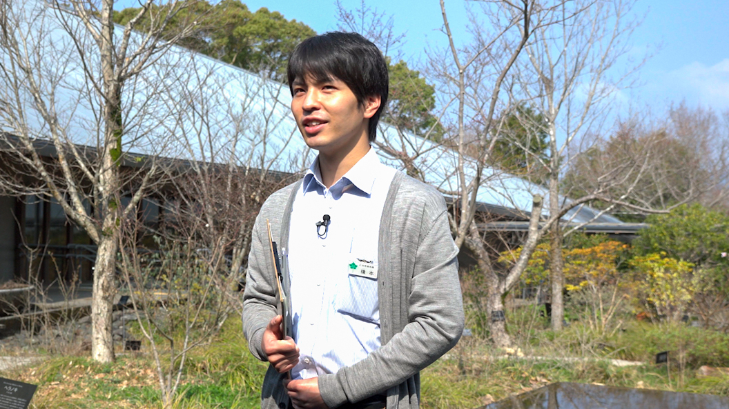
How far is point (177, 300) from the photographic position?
7076 mm

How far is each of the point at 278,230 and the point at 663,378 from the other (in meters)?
7.00

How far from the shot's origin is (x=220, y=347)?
20.9 feet

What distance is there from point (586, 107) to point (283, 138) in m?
4.82

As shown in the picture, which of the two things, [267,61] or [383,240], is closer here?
[383,240]

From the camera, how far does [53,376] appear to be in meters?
5.76

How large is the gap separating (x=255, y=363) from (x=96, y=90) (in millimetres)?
2863

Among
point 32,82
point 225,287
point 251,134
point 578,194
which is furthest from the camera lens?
point 578,194

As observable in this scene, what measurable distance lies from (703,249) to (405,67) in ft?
26.9

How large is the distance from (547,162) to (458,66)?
5423mm

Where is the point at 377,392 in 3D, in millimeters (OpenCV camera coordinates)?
(32, 468, 1617)

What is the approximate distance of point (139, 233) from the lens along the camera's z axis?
11.7 m

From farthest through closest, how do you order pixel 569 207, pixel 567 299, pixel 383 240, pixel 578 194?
pixel 578 194 → pixel 567 299 → pixel 569 207 → pixel 383 240

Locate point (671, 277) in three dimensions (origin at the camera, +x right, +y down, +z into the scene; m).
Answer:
(5.21, 1.24, 11.04)

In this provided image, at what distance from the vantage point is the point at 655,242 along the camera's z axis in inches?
529

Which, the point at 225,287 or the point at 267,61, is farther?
the point at 267,61

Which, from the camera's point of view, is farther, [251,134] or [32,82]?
[251,134]

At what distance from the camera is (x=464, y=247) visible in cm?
1613

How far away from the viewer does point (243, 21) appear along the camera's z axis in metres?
25.0

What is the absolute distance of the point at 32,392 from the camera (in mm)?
3714

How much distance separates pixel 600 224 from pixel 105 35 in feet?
49.6

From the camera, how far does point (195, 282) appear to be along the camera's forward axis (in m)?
7.74

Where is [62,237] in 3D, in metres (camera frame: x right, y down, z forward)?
(-6.62, 0.73, 14.30)
